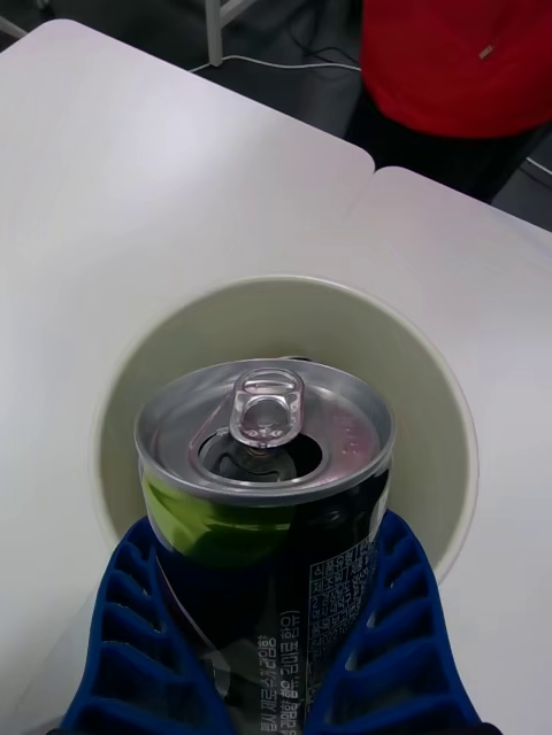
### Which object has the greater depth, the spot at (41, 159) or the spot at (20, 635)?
the spot at (41, 159)

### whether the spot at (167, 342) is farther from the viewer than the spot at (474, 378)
no

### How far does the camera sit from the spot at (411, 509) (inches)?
11 in

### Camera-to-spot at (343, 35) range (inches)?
84 in

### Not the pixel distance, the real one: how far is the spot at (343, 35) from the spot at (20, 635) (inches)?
101 in

